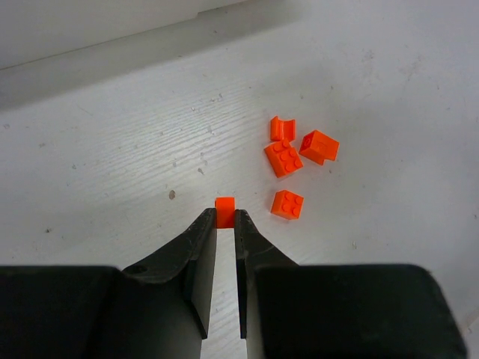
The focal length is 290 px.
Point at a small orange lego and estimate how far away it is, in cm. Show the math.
Pixel: (224, 209)
Endpoints: (225, 197), (225, 228)
Apparent size = 228 − 197 = 31 px
True size ≈ 1.6 cm
Depth = focal length × true size / apparent size = 290 × 1.6 / 31 = 15.0 cm
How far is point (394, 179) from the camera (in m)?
0.253
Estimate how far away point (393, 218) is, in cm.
24.6
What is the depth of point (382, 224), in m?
0.240
